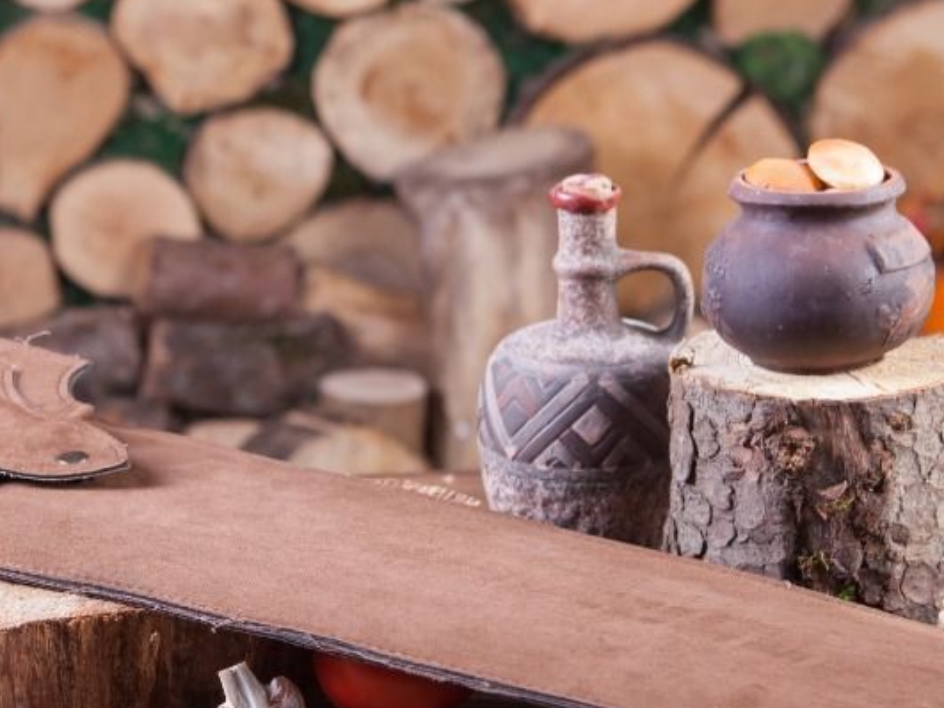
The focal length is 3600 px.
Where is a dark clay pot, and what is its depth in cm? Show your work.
Position in the image: (818, 276)
Edges: (704, 287), (932, 267)
Span in the image = √((932 − 704)² + (287 − 267)²) = 229 px
Real span ≈ 10.3 cm
Depth = focal length × real span / span in the image = 3600 × 10.3 / 229 = 161.9 cm
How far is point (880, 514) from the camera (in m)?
1.61
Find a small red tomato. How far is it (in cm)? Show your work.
Position in the image: (384, 691)
Edges: (315, 676), (461, 701)
Span in the image = √((461 − 315)² + (701 − 676)²) = 148 px
Real span ≈ 6.2 cm
Depth = focal length × real span / span in the image = 3600 × 6.2 / 148 = 150.8 cm
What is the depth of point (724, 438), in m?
1.63
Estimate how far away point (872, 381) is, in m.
1.62
